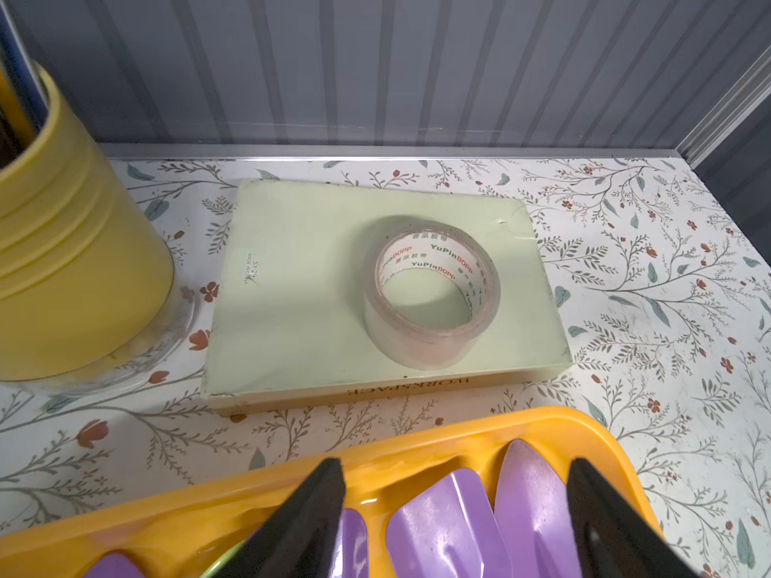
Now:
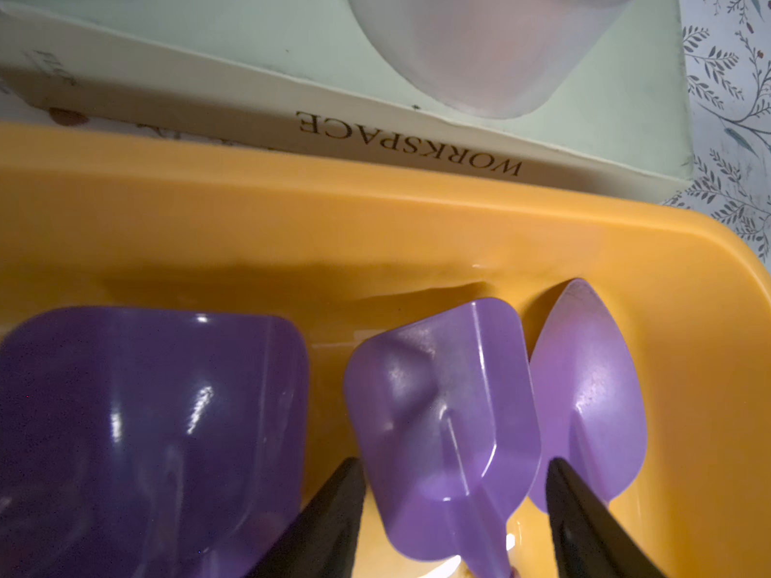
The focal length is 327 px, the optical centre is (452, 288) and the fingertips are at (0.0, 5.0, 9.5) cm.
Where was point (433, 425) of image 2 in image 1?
[440, 560]
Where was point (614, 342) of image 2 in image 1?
[550, 475]
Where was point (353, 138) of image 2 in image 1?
[375, 391]
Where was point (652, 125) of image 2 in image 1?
[539, 338]
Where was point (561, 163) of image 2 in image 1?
[490, 373]
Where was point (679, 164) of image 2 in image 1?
[560, 354]
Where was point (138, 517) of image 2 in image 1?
out of view
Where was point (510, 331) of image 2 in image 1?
[476, 488]
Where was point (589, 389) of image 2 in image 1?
[542, 513]
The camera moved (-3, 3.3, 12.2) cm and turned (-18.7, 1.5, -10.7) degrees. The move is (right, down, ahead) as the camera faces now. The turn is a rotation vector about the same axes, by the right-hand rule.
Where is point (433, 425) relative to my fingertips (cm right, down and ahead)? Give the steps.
Same point in image 1: (440, 560)
Lens distortion: small, but non-square pixels can throw off triangulation
Depth: about 11.0 cm
Right of the camera: about -0.7 cm
Down from the camera: about 4.3 cm
Offset = (right, down, depth) - fingertips = (-0.7, 4.3, 11.0) - (0.0, 5.0, 9.5) = (-0.7, -0.7, 1.5) cm
If I closed now, would that point be between the fingertips? no
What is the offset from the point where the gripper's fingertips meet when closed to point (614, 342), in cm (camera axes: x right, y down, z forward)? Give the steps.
Same point in image 1: (550, 475)
Lens distortion: small
Without the rotation = (550, 475) rotated by (18.7, -1.5, 10.7) degrees = (507, 363)
Disparity in x = 507 - 614 = -107 px
Pixels from centre = 507 - 452 = 55 px
Depth = (focal length * move right - pixels from centre * move ahead) / disparity = (327 * (-3) - 55 * 12.2) / (-107) = (-981 - 671) / (-107) = -1652 / (-107) = 15.4 cm
Right of the camera = (x - centre x) * depth / focal length = (614 - 452) * 15.4 / 327 = 7.6 cm
Down from the camera = (y - centre y) * depth / focal length = (342 - 288) * 15.4 / 327 = 2.5 cm
Offset = (right, down, depth) - fingertips = (7.6, 2.5, 15.4) - (0.0, 5.0, 9.5) = (7.6, -2.5, 5.9) cm
If I closed now, would that point be between the fingertips? no
